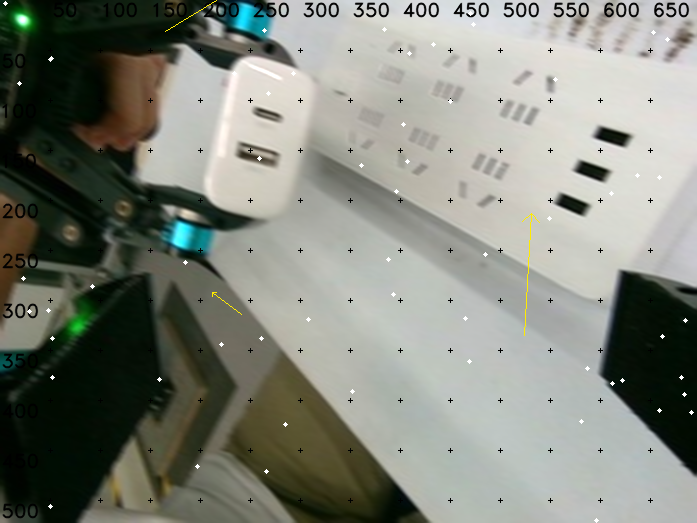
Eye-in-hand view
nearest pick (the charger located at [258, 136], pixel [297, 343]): the charger located at [258, 136]
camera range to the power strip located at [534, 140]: 19.8cm
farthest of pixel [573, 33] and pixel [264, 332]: pixel [264, 332]
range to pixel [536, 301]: 21.6cm
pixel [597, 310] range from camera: 19.8cm
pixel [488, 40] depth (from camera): 22.1cm
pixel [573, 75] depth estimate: 19.2cm
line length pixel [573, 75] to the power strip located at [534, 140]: 2.9cm
